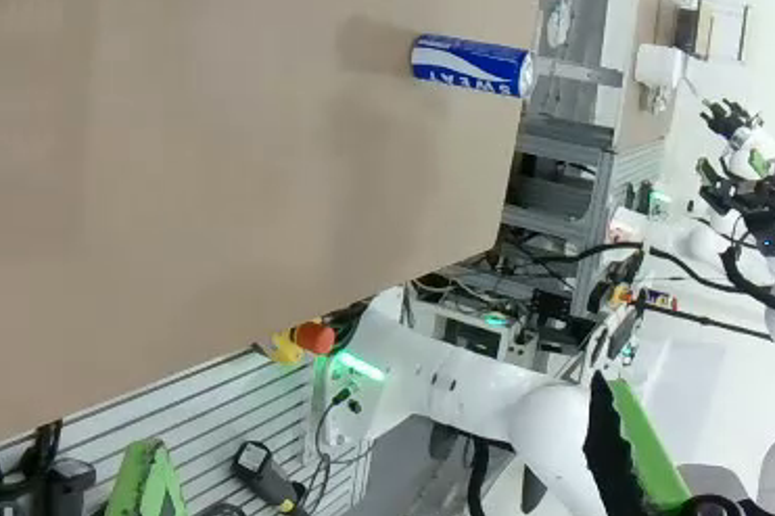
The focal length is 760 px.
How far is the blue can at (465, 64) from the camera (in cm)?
81.5
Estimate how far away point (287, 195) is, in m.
0.688
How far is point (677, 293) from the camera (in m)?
3.472
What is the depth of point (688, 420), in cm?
258.8
